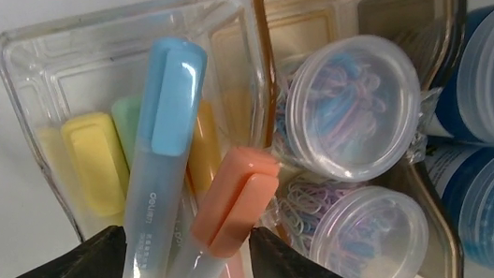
Ignore everything else; how wide is the small blue pen cap at (177, 61), in m? Answer in a sentence.
=> To grasp the small blue pen cap at (177, 61), the gripper must open about 0.021 metres.
What's the span of the small blue pen cap at (177, 61) along its longest direction, in m? Answer in a sentence.
=> The maximum extent of the small blue pen cap at (177, 61) is roughly 0.043 metres.
Depth estimate for the small blue pen cap at (177, 61), please. Give it in m. Answer in a sentence.
=> Along the camera's viewing axis, the small blue pen cap at (177, 61) is 0.132 metres out.
